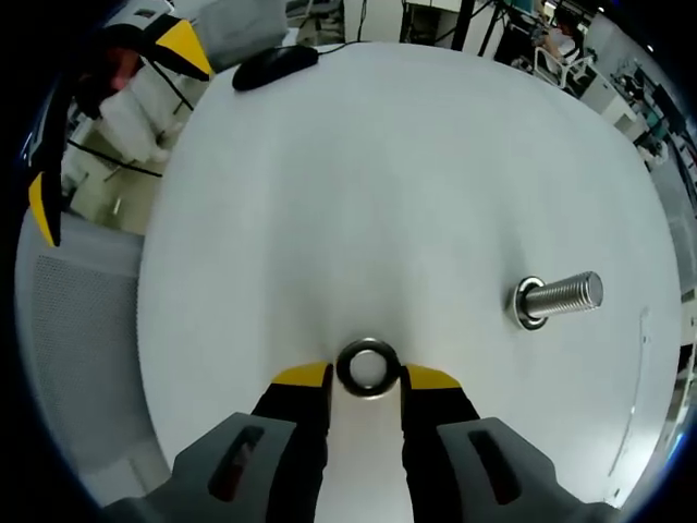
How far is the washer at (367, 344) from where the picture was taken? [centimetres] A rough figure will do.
12 cm
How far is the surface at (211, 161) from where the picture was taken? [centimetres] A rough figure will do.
16 cm
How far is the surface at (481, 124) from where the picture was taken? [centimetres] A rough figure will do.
17 cm
